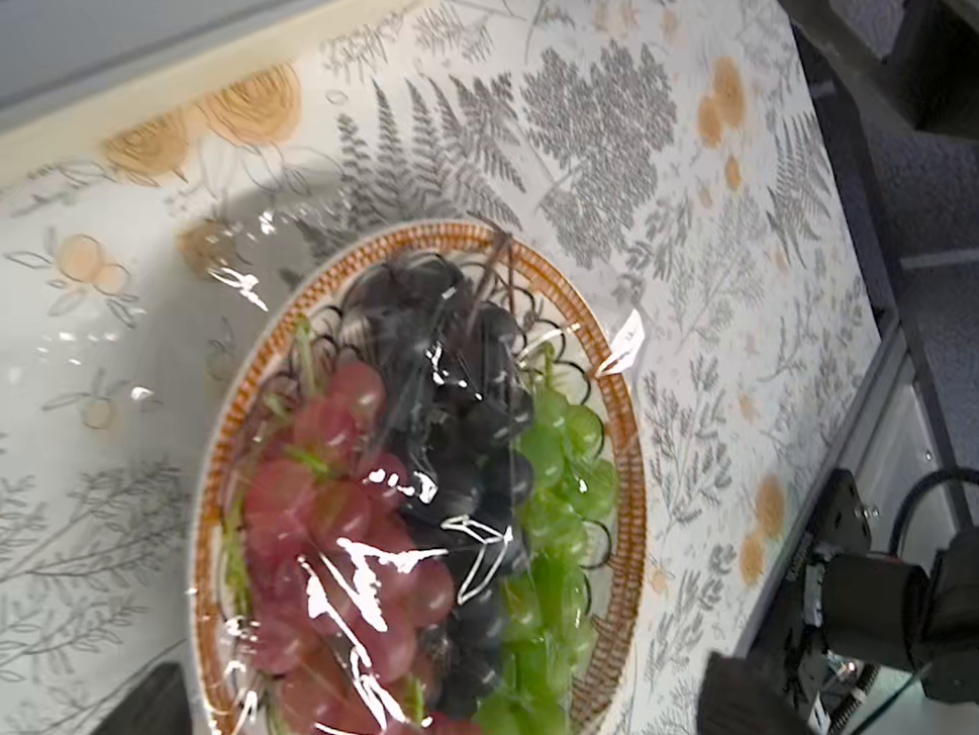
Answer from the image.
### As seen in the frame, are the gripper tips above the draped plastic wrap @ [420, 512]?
nope

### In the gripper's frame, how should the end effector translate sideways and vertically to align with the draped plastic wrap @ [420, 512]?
left by 0.6 centimeters and down by 6.1 centimeters

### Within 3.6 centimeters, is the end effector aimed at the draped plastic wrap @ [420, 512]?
nope

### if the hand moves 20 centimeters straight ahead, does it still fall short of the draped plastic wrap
nope

